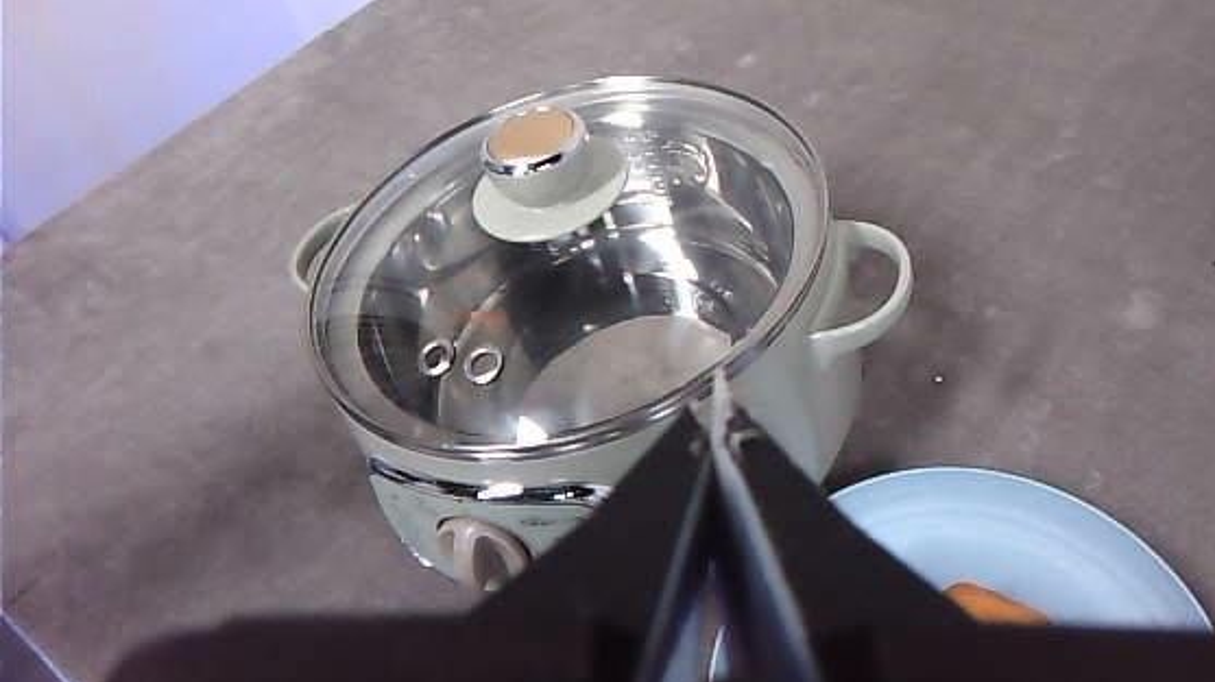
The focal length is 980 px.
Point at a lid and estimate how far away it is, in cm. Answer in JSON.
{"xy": [607, 240], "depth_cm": 53.8}
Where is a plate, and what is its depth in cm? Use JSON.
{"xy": [1011, 534], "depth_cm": 43.8}
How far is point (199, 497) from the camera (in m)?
0.551
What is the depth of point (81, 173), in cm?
137.3
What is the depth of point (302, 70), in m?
0.892
